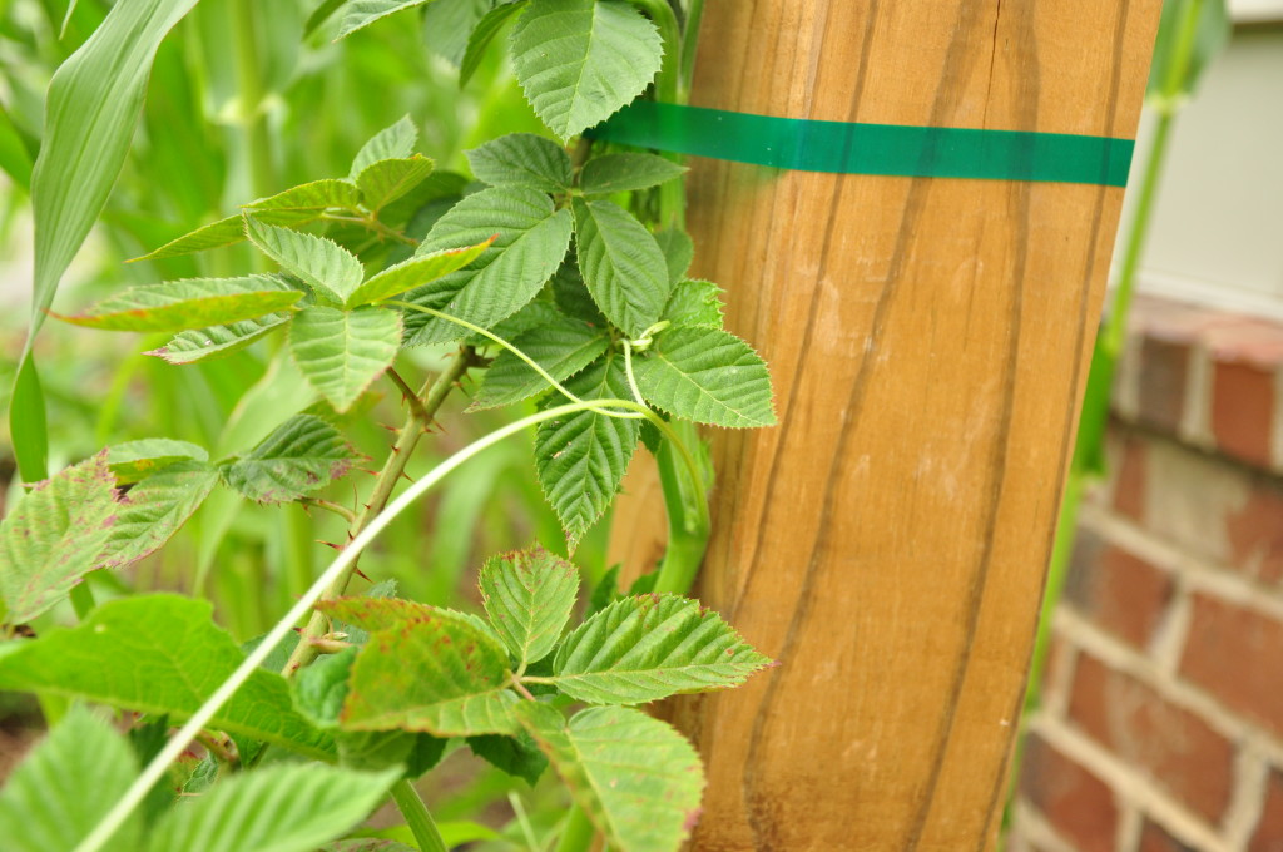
If I'm looking through this camera, how far away is the green plant stem at 384,495? Answer in inches.
=> 12
How far into the scene is the red brick at 1154,736, counting from the camera? Answer in inches.
=> 28
Measure how far the green leaf at 189,303 and the green plastic tape at 868,147 are from each other. Answer in inches.
=> 6
Give the depth of the green leaf at 189,303 relative to the camera. Answer in inches.
=> 10
